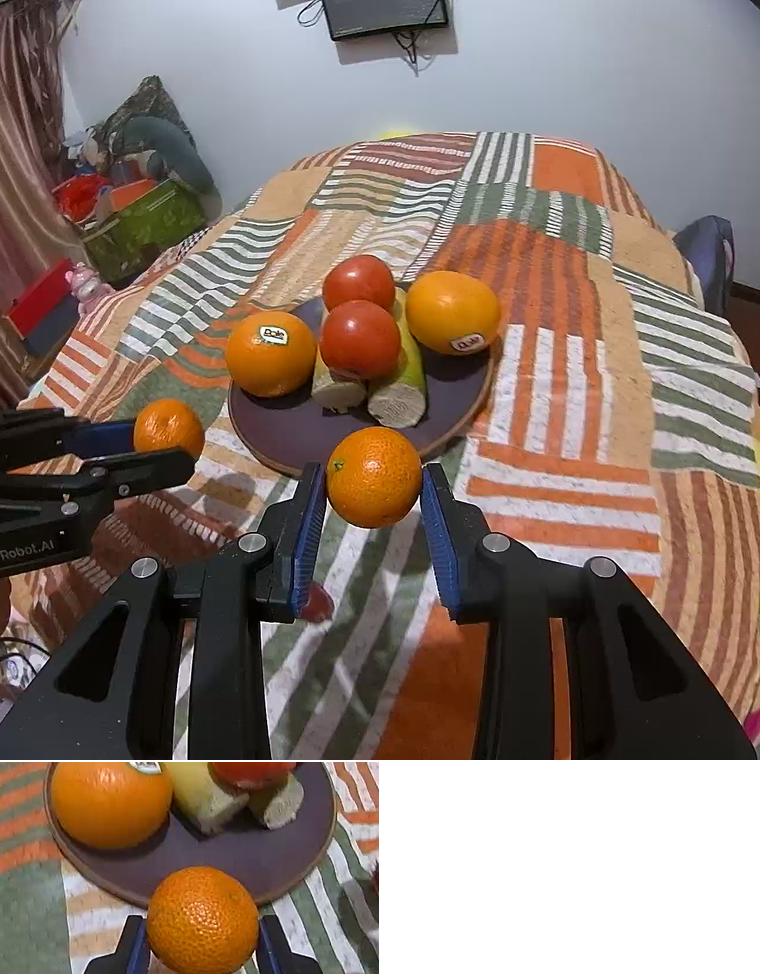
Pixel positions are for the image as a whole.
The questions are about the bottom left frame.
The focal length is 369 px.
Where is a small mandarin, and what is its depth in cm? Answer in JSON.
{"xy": [202, 923], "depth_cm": 10.2}
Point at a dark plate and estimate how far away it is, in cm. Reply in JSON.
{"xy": [264, 860], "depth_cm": 21.7}
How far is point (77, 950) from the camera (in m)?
0.170
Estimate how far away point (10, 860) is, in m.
0.198
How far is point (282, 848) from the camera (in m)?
0.224
